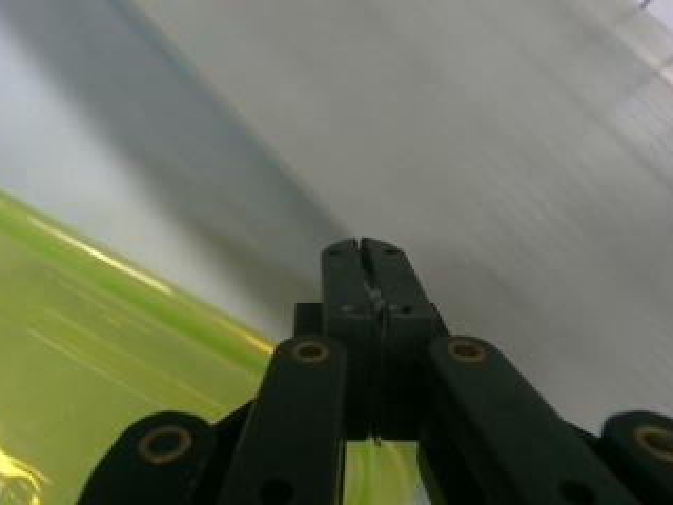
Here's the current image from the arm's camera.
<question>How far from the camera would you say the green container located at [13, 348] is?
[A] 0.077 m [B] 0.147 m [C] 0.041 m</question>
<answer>[B]</answer>
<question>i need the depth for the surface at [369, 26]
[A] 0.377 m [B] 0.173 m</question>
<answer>[B]</answer>
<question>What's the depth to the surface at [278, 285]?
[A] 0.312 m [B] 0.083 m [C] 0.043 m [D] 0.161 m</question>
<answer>[D]</answer>
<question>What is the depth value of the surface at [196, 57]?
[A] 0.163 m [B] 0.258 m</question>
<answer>[A]</answer>
